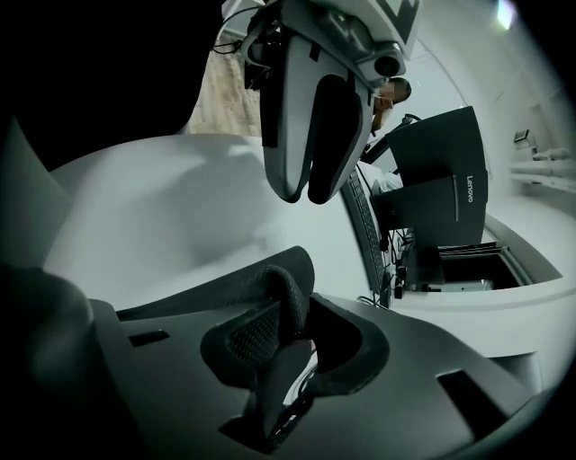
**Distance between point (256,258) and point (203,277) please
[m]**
0.060 m

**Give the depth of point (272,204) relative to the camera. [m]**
0.180 m

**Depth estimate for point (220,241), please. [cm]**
12.9 cm

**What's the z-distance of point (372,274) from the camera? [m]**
0.339 m

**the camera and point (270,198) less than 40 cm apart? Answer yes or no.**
yes

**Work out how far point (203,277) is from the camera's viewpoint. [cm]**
11.2 cm

